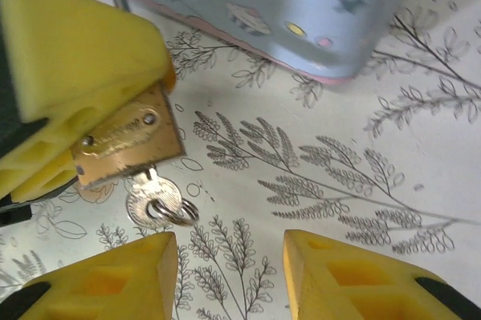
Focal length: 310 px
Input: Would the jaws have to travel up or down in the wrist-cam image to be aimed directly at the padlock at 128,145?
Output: up
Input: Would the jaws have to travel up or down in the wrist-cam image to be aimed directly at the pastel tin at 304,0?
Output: up
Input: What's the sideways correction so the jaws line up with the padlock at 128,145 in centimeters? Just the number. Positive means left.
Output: +2.7
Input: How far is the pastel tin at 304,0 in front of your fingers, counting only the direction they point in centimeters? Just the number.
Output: 1.6
